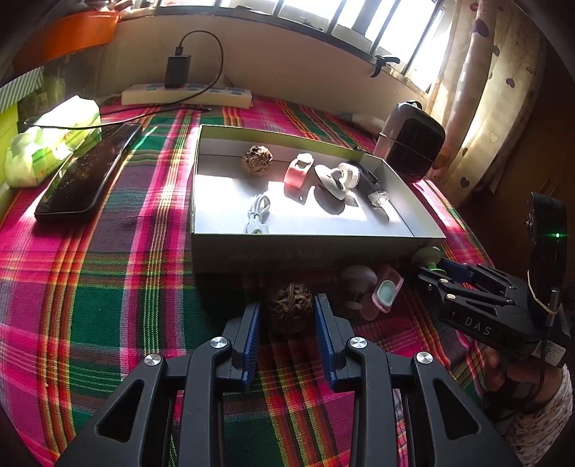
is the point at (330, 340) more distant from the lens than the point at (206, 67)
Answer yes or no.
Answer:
No
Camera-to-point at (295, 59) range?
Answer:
~39.5 centimeters
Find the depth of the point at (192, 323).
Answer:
~10.8 centimeters
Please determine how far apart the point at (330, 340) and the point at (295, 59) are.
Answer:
~57.4 centimeters
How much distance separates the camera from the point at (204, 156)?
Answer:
~20.4 centimeters
